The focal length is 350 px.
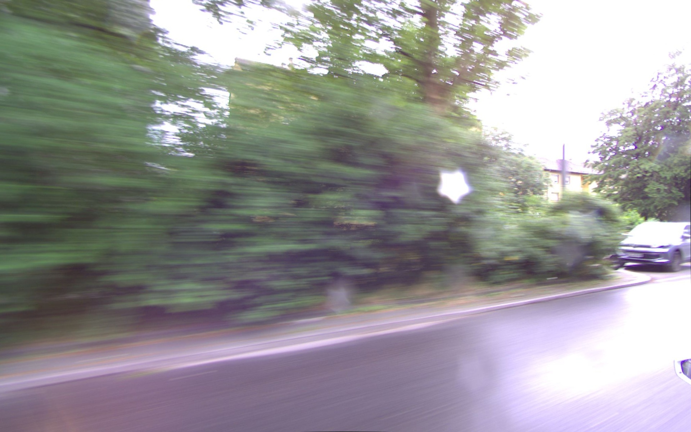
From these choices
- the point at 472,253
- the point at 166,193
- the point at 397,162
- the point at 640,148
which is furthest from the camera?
the point at 640,148

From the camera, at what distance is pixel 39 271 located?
355 centimetres

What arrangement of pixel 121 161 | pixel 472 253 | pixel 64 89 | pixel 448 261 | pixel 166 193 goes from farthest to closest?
pixel 472 253, pixel 448 261, pixel 121 161, pixel 166 193, pixel 64 89

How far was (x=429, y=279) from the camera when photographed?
648 centimetres

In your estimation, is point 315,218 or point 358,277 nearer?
point 315,218

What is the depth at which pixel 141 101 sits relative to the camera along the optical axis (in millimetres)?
3878

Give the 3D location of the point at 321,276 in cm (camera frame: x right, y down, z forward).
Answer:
(-46, 95, 609)

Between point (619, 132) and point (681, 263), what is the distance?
21829mm

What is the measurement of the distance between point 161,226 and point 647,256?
48.9 ft

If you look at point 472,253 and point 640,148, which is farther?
point 640,148

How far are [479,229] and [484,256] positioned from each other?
118 cm

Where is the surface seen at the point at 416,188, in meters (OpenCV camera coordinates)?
(1.06, -0.44, 5.49)

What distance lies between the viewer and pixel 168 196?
13.6 ft

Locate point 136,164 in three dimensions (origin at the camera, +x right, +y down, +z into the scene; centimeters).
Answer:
(-214, -53, 358)

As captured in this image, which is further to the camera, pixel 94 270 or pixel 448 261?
pixel 448 261

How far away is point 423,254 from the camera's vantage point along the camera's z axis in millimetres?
6942

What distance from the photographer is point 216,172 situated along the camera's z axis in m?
4.44

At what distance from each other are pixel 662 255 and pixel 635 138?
27409 mm

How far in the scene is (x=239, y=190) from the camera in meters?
4.12

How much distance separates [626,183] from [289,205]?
36978mm

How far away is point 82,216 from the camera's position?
3.71 m

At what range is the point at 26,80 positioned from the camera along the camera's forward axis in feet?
10.6

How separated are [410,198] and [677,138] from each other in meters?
36.4
